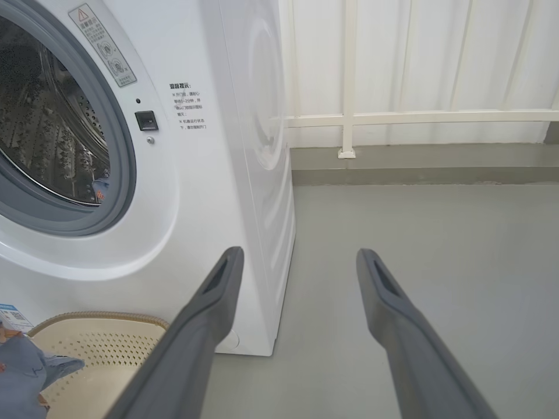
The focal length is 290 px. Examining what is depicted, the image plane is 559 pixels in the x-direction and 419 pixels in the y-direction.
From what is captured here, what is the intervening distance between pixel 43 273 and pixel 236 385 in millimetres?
386

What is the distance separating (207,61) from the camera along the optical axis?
0.895ft

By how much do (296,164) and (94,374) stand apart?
861 mm

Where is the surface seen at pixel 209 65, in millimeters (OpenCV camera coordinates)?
(-67, -138, 274)

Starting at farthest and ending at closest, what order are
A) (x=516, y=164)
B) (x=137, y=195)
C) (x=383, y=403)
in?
(x=516, y=164) > (x=383, y=403) > (x=137, y=195)

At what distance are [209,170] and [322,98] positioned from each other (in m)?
0.842

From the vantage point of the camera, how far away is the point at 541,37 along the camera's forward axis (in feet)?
2.793

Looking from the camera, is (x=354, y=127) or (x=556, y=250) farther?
(x=354, y=127)

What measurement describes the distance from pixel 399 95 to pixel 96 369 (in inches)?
46.43

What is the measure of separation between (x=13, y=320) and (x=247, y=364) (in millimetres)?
506

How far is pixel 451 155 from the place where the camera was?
1.078m

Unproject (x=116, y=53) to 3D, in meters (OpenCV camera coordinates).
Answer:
(-0.170, -0.163, 0.297)

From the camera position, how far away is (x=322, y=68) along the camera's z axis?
998 millimetres

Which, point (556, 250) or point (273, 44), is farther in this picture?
point (556, 250)

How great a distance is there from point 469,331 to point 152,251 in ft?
1.933

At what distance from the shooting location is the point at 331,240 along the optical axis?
2.683 ft

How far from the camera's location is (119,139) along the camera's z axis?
34.8cm

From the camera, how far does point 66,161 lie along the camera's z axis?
548 millimetres

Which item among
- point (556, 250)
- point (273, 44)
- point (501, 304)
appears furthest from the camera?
point (556, 250)

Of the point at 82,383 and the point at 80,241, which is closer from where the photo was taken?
the point at 80,241

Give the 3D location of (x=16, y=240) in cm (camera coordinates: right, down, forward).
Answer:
(-44.2, 5.1, 47.9)

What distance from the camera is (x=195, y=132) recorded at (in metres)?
0.310

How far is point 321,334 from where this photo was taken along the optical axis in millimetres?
569
